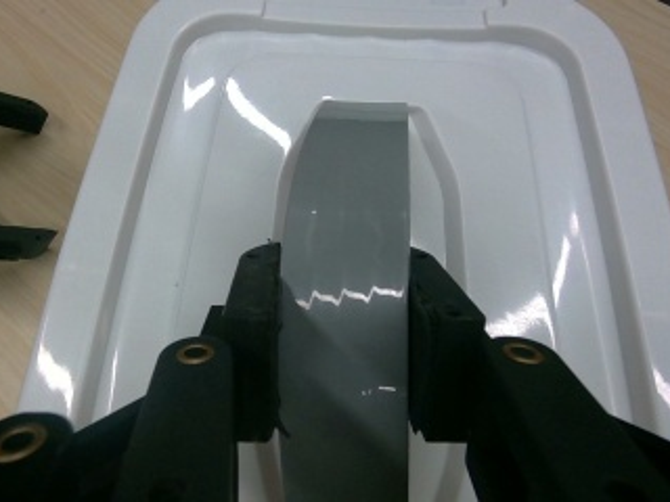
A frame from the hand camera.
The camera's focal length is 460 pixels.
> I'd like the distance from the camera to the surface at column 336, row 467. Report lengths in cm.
8.4
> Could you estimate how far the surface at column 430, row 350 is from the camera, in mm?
80
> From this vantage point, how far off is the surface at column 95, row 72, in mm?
306
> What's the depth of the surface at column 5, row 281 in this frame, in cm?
24.8
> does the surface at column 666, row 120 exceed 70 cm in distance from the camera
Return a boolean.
false
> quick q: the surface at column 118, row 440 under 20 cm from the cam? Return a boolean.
true
